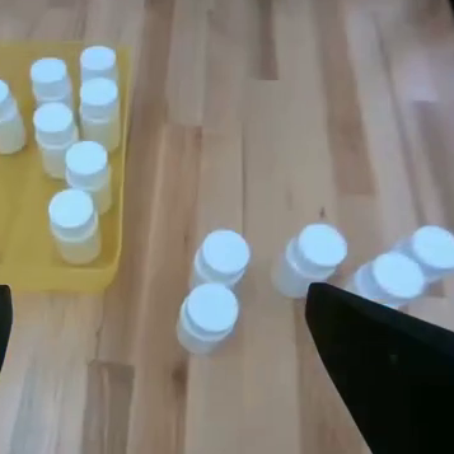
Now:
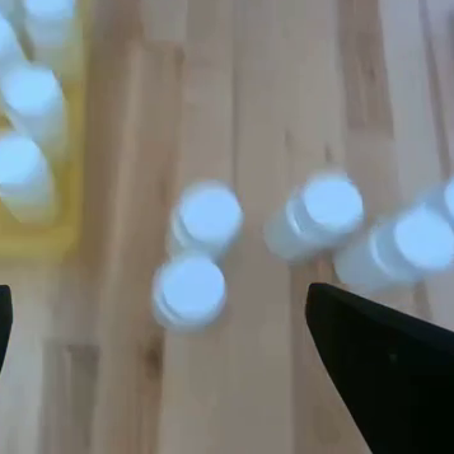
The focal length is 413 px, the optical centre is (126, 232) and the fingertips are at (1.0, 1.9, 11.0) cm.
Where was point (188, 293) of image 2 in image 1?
[209, 310]
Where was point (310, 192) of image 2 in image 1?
[305, 237]
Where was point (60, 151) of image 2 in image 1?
[106, 205]
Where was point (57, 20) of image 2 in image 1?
[106, 108]
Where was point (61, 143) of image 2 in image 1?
[107, 198]
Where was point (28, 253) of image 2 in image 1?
[75, 288]
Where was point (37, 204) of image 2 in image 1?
[86, 243]
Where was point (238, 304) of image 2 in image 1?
[250, 331]
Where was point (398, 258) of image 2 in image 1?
[378, 290]
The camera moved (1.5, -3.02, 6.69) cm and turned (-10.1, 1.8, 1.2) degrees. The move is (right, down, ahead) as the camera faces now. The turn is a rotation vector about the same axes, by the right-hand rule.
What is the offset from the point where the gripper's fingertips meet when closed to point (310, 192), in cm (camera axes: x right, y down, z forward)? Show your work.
Same point in image 1: (305, 237)
Lens distortion: small
With the camera's turn undone = (305, 237) rotated by (10.1, -1.8, -1.2) degrees = (291, 160)
Shift in y = 160 - 192 = -32 px
Pixels from centre = 160 - 232 = -72 px
Depth = (focal length * move down - pixels from centre * move ahead) / shift = (413 * (-3.02) - (-72) * 6.69) / (-32) = (-1247.26 - (-481.68)) / (-32) = -765.58 / (-32) = 23.9 cm
Right of the camera = (x - centre x) * depth / focal length = (310 - 126) * 23.9 / 413 = 10.6 cm
Down from the camera = (y - centre y) * depth / focal length = (192 - 232) * 23.9 / 413 = -2.3 cm
From the fingertips = (right, down, depth) - fingertips = (10.6, -2.3, 23.9) - (1.0, 1.9, 11.0) = (9.6, -4.2, 12.9) cm
Between the fingers? no
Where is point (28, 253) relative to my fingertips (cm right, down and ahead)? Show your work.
Same point in image 1: (75, 288)
Lens distortion: small
With the camera's turn undone = (75, 288) rotated by (10.1, -1.8, -1.2) degrees = (63, 216)
Shift in y = 216 - 253 = -37 px
Pixels from centre = 216 - 232 = -16 px
Depth = (focal length * move down - pixels from centre * move ahead) / shift = (413 * (-3.02) - (-16) * 6.69) / (-37) = (-1247.26 - (-107.04)) / (-37) = -1140.22 / (-37) = 30.8 cm
Right of the camera = (x - centre x) * depth / focal length = (28 - 126) * 30.8 / 413 = -7.3 cm
Down from the camera = (y - centre y) * depth / focal length = (253 - 232) * 30.8 / 413 = 1.6 cm
From the fingertips = (right, down, depth) - fingertips = (-7.3, 1.6, 30.8) - (1.0, 1.9, 11.0) = (-8.3, -0.3, 19.8) cm
Between the fingers? no
